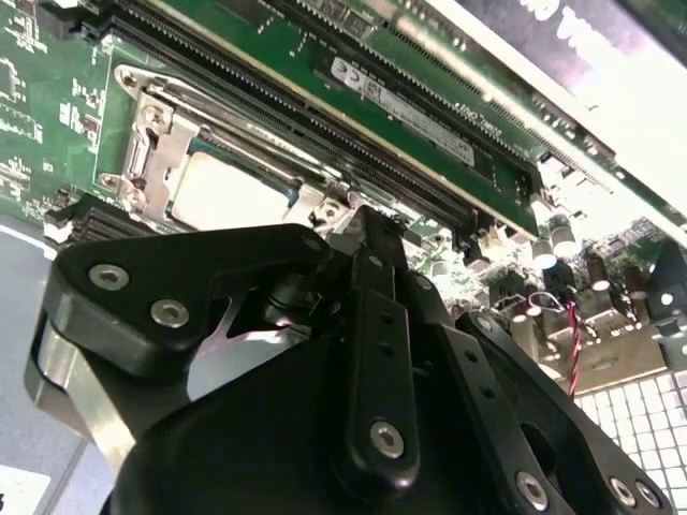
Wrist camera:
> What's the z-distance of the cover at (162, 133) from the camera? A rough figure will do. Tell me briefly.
From the lens, the cover at (162, 133) is about 149mm away.
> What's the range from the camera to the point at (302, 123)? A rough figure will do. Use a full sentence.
In camera coordinates, the point at (302, 123) has a depth of 138mm.
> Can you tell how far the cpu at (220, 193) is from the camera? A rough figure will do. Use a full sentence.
The z-distance from the camera to the cpu at (220, 193) is 162mm.
